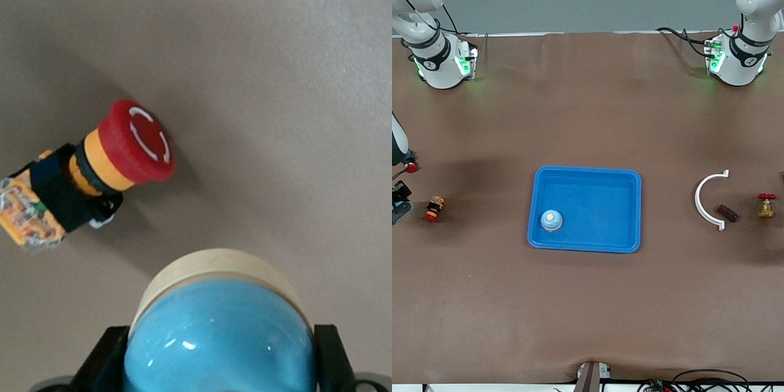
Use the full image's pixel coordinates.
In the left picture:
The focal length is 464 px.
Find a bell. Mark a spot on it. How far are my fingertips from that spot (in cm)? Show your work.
Where the fingertips would meet: at (220, 345), depth ≈ 16.4 cm
Bell: at (220, 349), depth ≈ 12.2 cm
Forward = object depth − fingertip depth = 12.2 − 16.4 = -4.2 cm
Right of the fingertips ≈ 0.3 cm
Down from the fingertips ≈ -1.4 cm
Distance = √(forward² + right² + down²) = √((-4.2)² + 0.3² + (-1.4)²) = 4.4 cm
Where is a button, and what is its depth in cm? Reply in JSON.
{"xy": [123, 156], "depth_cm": 18.3}
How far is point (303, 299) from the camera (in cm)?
24.2
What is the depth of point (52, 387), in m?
0.114
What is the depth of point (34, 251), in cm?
23.2
